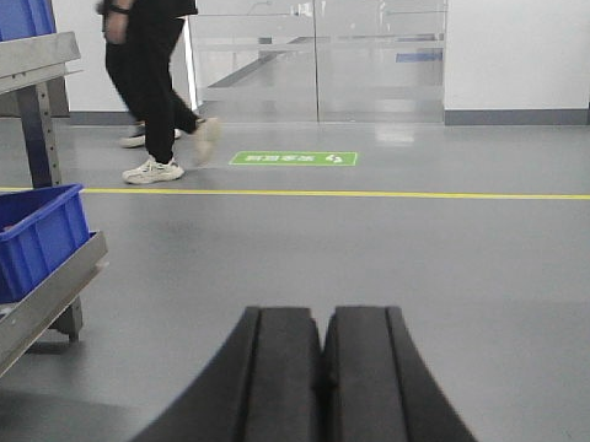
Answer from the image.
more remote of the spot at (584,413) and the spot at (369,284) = spot at (369,284)
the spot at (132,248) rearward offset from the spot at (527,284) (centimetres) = 42
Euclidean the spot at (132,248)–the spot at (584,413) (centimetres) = 169
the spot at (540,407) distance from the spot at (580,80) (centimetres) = 305
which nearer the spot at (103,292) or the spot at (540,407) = spot at (540,407)
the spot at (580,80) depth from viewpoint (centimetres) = 390
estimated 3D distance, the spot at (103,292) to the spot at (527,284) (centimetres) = 143
